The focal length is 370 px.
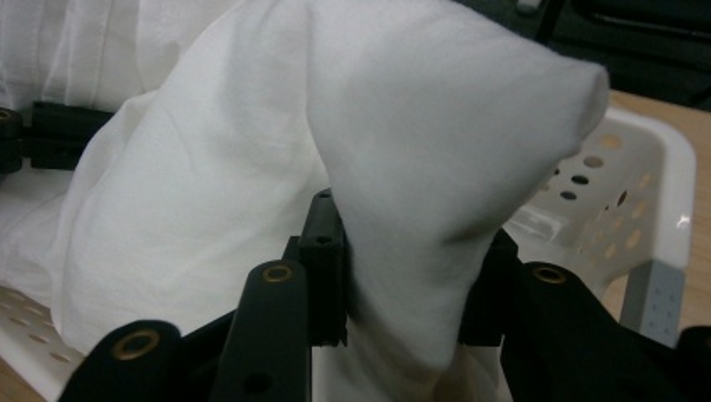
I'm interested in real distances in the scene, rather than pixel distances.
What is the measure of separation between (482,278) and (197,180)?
88 millimetres

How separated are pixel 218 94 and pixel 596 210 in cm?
20.1

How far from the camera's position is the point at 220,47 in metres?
0.12

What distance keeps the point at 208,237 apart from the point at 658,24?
78.1 cm

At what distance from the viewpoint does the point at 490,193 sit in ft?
0.20

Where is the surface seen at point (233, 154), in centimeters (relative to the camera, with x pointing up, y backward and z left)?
(1.4, -11.5, 3.8)

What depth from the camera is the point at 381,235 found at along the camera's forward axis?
7.7 cm

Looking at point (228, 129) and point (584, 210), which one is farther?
point (584, 210)

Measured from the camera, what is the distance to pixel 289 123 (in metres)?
0.11

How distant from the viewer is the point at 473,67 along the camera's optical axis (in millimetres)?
60

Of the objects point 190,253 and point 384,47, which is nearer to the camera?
point 384,47

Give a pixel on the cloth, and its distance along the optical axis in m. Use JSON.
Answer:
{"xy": [420, 126], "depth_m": 0.067}

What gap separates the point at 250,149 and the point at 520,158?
0.272 feet

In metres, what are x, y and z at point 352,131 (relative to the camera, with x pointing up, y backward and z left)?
(0.015, -0.079, 0.000)

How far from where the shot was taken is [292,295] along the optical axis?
0.218 ft

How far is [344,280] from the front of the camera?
0.08m

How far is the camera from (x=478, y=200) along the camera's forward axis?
6.2cm

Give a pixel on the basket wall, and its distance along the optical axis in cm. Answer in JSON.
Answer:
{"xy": [638, 191], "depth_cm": 15.9}

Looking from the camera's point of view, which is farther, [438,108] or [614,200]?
[614,200]
